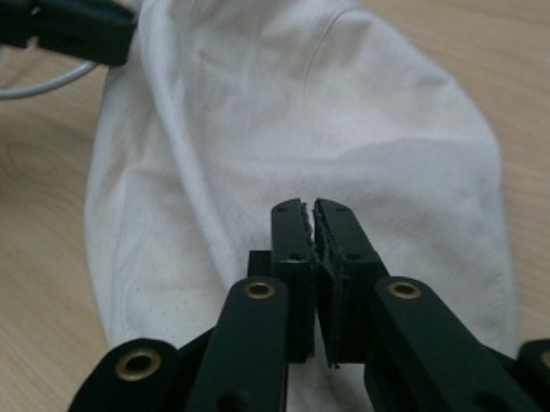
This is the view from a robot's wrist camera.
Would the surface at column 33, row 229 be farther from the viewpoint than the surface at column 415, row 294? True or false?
True.
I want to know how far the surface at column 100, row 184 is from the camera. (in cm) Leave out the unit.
18.2
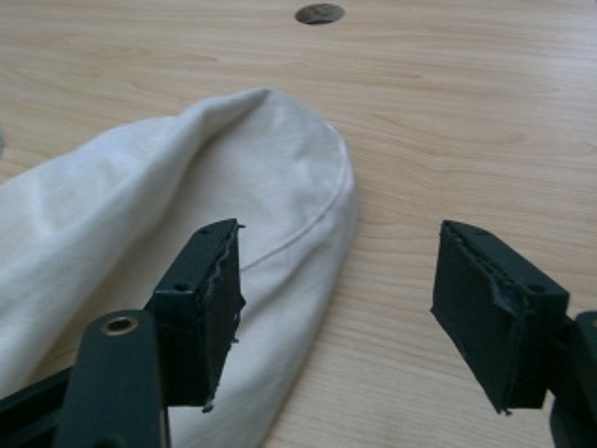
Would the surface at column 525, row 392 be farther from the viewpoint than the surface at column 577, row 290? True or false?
False.
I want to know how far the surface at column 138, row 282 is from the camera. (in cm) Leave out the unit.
20.1
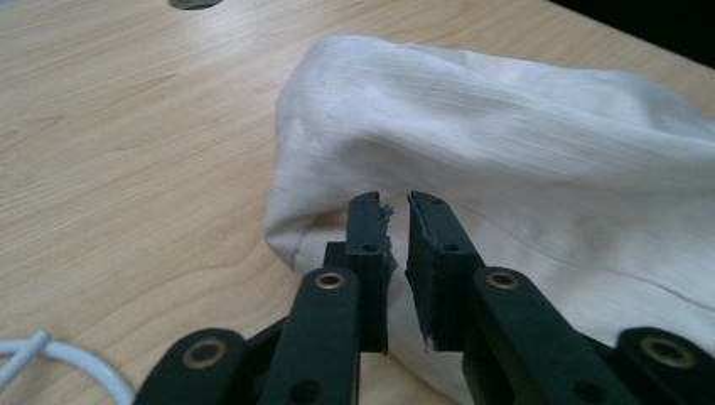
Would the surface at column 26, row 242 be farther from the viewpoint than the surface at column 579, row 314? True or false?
True.
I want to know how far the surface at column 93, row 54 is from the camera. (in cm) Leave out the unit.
26.3
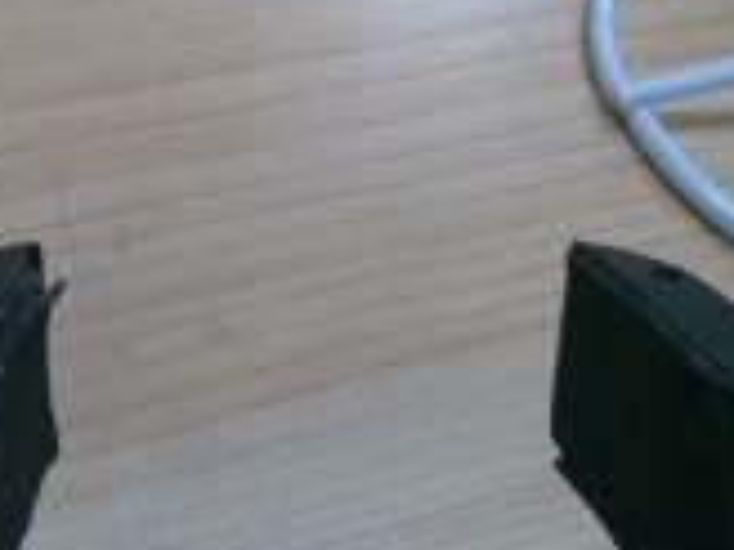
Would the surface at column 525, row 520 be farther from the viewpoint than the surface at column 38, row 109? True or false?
False.
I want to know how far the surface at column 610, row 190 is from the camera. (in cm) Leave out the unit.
19.9
